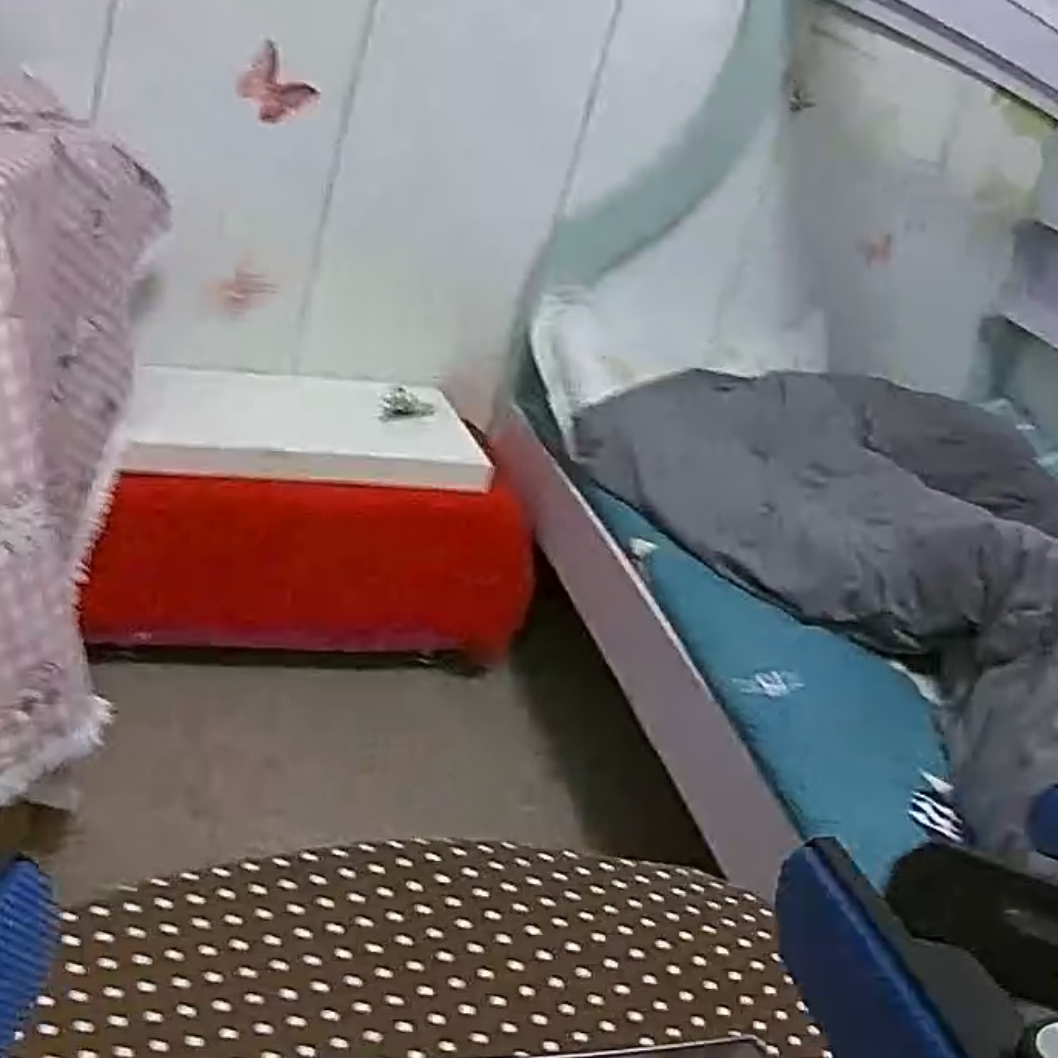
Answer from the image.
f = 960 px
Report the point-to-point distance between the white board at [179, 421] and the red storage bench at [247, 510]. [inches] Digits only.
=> 7.4
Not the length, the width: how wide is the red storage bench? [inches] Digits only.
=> 24.6
